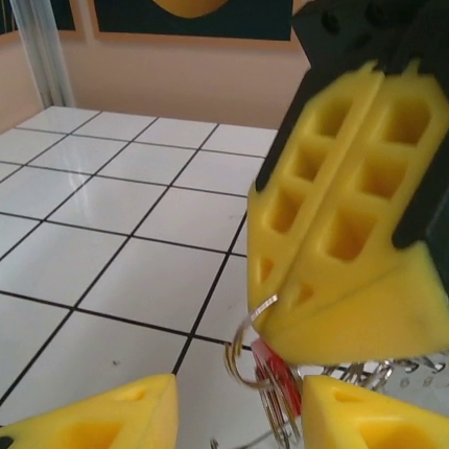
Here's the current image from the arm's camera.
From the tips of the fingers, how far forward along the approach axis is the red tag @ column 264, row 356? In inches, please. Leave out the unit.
0.4
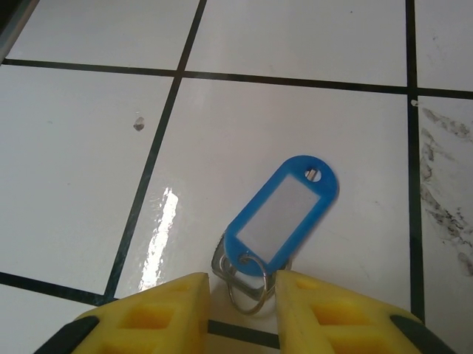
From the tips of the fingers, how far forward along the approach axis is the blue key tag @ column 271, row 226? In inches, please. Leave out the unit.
0.6
